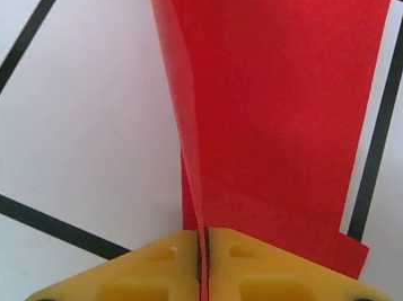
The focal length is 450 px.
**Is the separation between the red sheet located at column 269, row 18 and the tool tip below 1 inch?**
No

